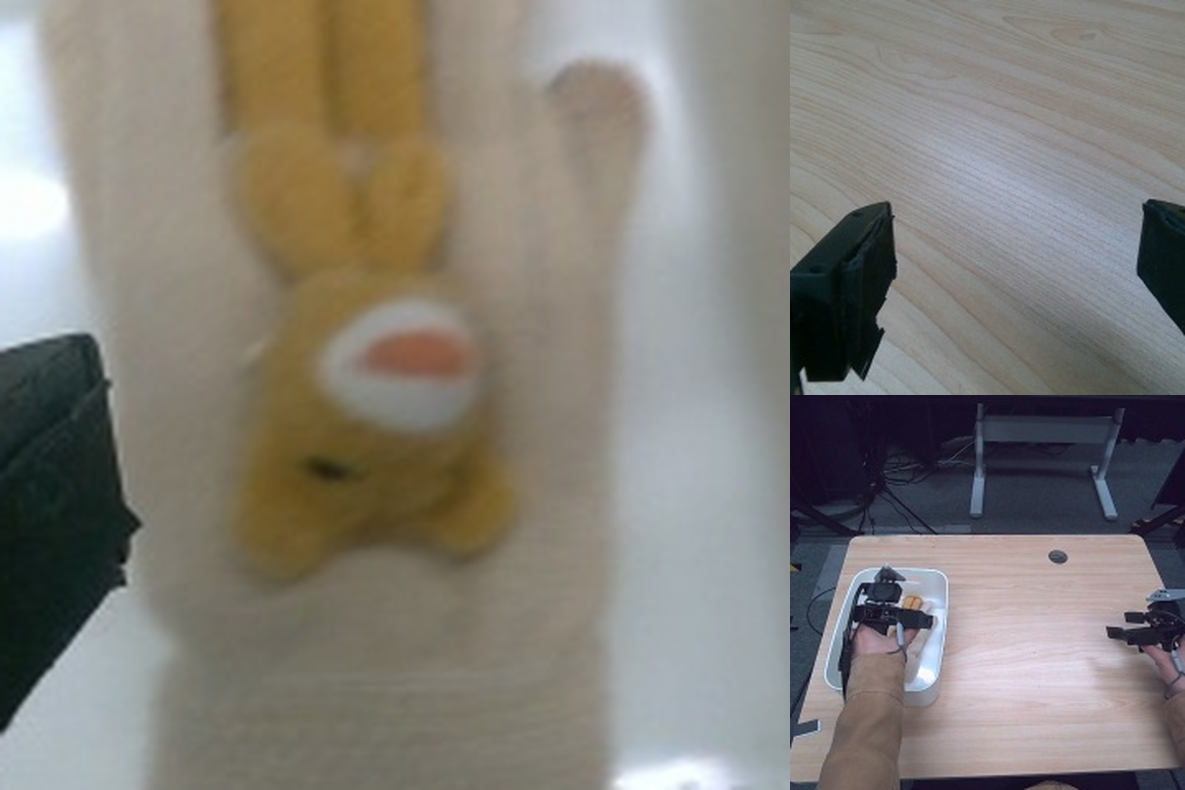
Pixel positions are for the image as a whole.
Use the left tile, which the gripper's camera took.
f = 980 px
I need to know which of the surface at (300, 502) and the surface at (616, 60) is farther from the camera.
Probably the surface at (616, 60).
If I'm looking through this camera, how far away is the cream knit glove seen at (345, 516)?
I'd estimate 154 mm.
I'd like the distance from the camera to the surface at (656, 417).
The depth is 195 mm.
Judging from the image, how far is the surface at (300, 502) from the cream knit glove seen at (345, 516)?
Around 7 mm, point to point.
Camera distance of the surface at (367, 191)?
Roughly 167 mm from the viewpoint.
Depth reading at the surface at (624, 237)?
It's 198 mm away.
